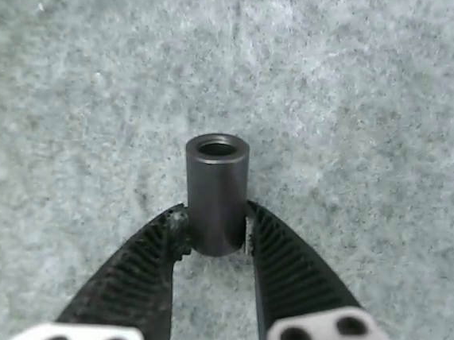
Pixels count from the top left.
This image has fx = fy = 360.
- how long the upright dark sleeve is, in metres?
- 0.041 m
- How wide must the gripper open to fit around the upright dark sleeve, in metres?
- 0.019 m
